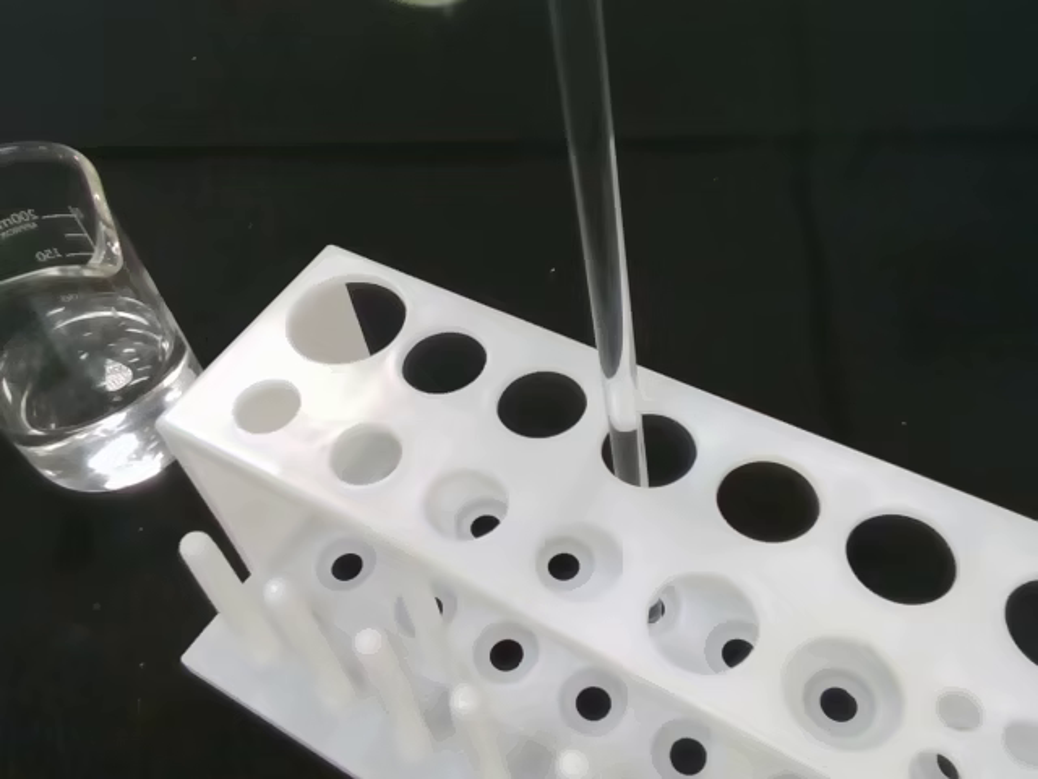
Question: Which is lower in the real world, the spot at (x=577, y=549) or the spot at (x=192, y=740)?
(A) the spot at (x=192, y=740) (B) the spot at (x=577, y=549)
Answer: (A)

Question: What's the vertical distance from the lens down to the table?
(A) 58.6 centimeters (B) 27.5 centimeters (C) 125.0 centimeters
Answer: (B)

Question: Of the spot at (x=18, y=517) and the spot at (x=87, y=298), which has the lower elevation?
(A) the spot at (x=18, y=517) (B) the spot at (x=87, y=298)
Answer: (A)

